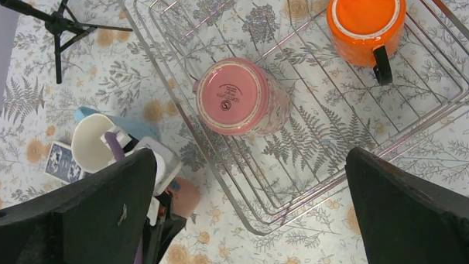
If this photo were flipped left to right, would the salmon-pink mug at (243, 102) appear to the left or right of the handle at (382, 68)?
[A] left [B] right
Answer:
[B]
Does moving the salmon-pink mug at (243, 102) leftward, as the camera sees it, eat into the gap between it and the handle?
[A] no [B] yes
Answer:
[A]
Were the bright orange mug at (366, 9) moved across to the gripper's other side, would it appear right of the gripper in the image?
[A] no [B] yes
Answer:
[A]
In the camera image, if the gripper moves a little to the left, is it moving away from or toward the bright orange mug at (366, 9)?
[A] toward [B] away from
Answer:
[B]
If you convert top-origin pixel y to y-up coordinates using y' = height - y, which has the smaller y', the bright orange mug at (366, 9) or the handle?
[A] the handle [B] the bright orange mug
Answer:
[A]
